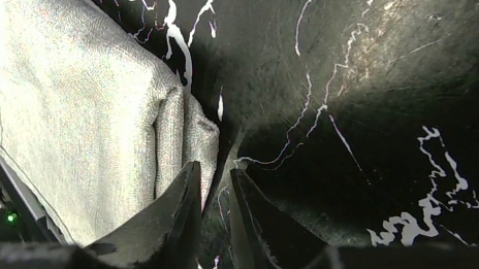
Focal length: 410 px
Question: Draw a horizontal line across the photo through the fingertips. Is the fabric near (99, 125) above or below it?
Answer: The fabric near (99, 125) appears above the fingertips in the photo.

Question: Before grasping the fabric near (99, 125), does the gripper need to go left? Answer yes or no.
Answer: yes

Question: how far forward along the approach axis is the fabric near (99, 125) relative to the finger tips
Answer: The fabric near (99, 125) is 48 millimetres ahead.

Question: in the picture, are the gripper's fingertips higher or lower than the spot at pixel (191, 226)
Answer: In the picture, the gripper's fingertips appear higher than the spot at pixel (191, 226).

